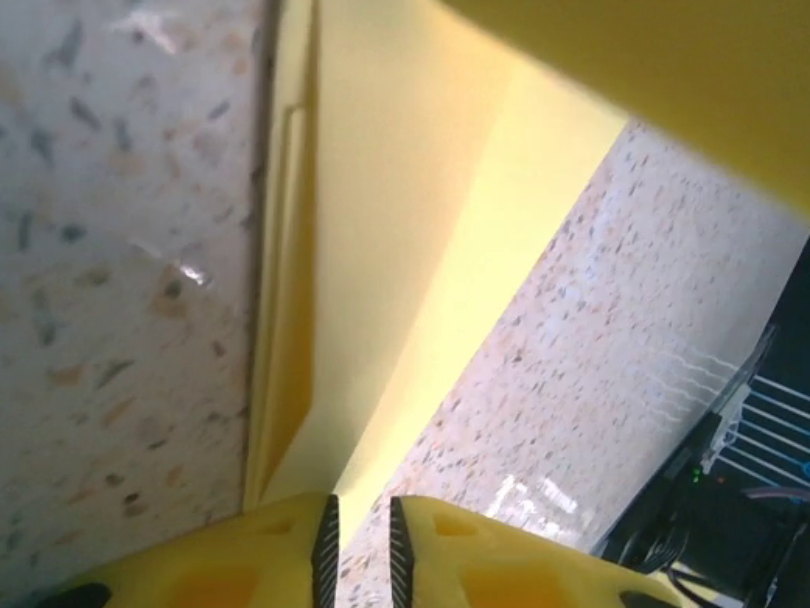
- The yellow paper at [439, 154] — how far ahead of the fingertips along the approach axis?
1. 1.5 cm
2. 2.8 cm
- 1.
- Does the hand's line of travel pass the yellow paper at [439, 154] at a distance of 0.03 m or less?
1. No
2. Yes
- 1.
